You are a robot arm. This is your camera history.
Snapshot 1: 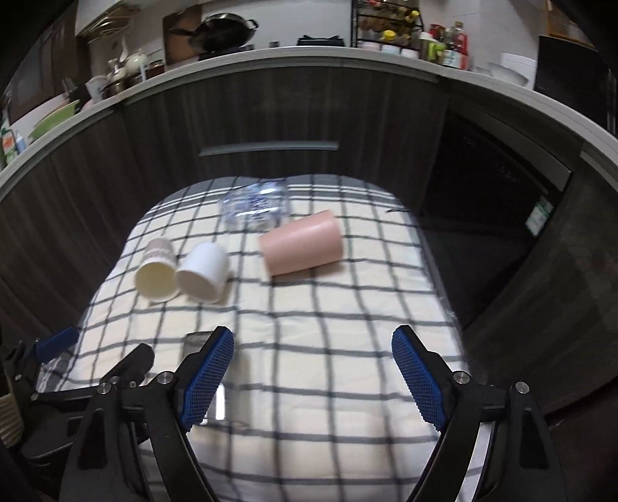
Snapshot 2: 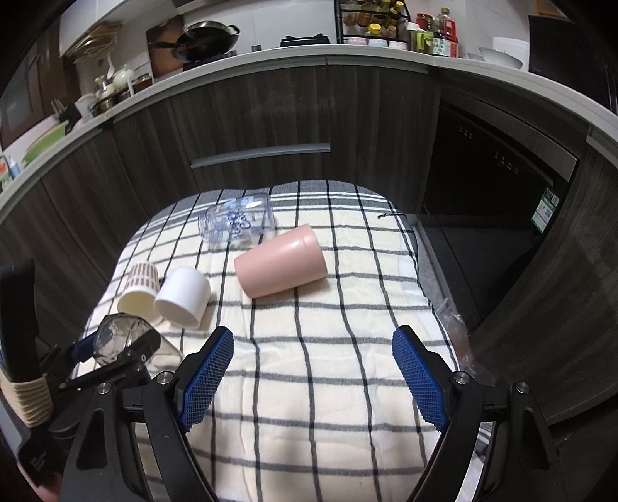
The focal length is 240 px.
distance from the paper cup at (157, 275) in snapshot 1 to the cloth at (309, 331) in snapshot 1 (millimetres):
218
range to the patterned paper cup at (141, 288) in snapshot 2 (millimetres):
254
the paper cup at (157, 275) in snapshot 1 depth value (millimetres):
274
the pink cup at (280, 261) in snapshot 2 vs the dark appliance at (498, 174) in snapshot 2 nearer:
pink cup
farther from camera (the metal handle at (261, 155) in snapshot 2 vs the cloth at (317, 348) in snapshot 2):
metal handle
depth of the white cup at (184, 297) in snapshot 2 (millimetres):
249
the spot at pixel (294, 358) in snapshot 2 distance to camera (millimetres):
254
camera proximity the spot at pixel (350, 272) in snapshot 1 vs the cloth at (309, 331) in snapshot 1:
cloth at (309, 331) in snapshot 1
